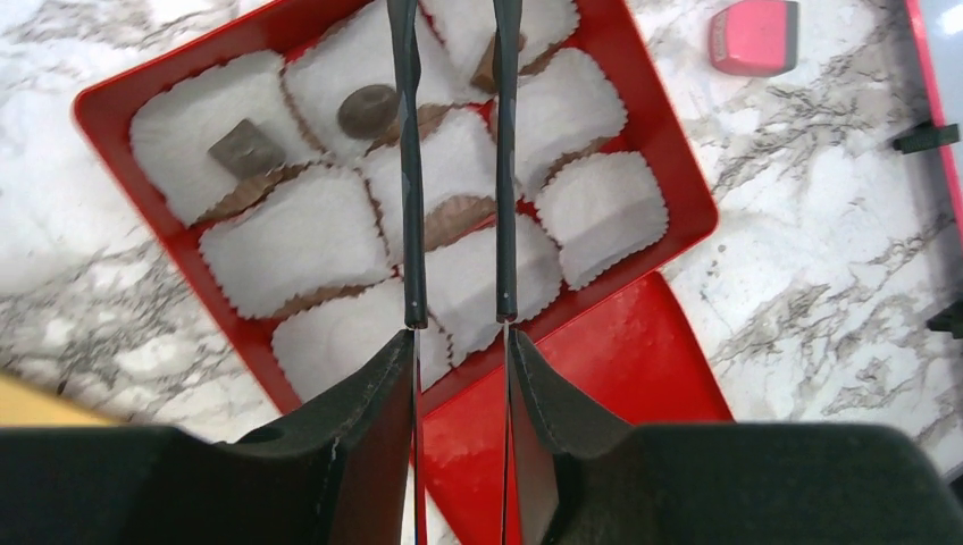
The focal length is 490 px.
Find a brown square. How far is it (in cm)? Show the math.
Pixel: (244, 149)
Edge pixels: (226, 134), (268, 171)
Span in pixels = √((268 - 226)² + (171 - 134)²) = 56 px
Actual span ≈ 2.7 cm
Depth = focal length × actual span / span in pixels = 490 × 2.7 / 56 = 23.6 cm
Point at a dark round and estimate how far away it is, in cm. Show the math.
Pixel: (367, 110)
Edge pixels: (368, 85), (368, 140)
Span in pixels = 140 - 85 = 55 px
Actual span ≈ 2.8 cm
Depth = focal length × actual span / span in pixels = 490 × 2.8 / 55 = 24.9 cm
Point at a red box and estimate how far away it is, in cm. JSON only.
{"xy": [676, 170], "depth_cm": 28.1}
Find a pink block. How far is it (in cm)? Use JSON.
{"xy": [752, 34], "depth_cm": 31.2}
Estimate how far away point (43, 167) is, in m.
0.246
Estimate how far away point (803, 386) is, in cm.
37.3
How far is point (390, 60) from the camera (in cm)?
26.7
